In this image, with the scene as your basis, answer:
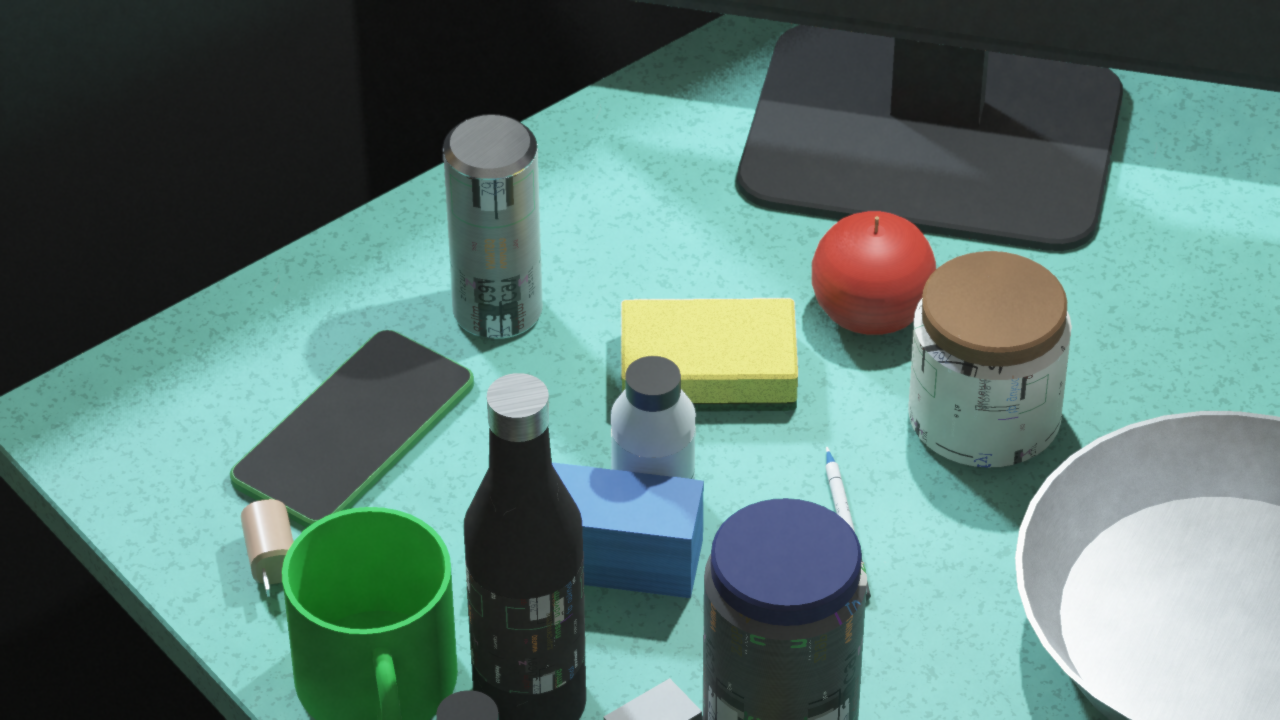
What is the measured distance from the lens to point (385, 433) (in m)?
2.036

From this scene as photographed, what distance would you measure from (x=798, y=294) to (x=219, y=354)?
34.1 centimetres

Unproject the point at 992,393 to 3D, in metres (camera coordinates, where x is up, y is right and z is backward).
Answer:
(-0.018, 0.193, -1.977)

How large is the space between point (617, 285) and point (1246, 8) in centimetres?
40.1

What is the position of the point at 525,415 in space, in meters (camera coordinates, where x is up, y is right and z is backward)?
(-0.027, -0.055, -1.737)

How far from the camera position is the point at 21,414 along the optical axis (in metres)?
2.060

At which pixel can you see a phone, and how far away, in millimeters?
(353, 427), 2040 millimeters

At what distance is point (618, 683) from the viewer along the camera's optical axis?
1918mm

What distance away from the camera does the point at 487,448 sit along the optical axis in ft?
6.690

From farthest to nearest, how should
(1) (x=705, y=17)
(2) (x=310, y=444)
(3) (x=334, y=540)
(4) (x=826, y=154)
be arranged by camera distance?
(1) (x=705, y=17) > (4) (x=826, y=154) > (2) (x=310, y=444) > (3) (x=334, y=540)

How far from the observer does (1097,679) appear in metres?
1.913

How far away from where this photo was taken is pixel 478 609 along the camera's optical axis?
183.1cm

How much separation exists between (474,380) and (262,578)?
0.633 ft

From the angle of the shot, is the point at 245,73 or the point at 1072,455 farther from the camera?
the point at 245,73

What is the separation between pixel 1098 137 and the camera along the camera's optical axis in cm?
220.7

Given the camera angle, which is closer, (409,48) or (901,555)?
(901,555)

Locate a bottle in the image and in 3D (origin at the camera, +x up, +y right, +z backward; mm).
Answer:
(653, 421), at (-33, 7, -1941)

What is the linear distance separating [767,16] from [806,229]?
13.2 centimetres

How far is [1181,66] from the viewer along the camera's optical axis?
2132mm
